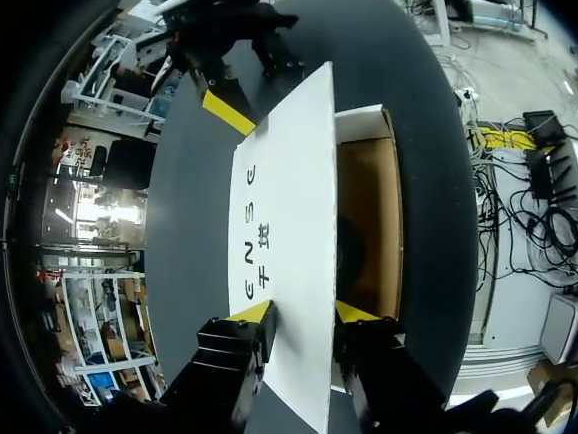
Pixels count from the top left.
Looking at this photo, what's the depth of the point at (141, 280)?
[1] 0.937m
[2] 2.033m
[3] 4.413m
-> [2]
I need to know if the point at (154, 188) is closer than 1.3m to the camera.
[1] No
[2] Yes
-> [2]
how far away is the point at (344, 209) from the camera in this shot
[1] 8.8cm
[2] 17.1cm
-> [2]
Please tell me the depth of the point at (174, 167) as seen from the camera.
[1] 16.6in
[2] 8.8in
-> [1]
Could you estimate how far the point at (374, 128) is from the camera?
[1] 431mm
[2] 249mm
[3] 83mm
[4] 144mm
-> [4]
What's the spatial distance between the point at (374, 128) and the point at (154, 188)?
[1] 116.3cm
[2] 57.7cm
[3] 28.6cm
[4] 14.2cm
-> [2]
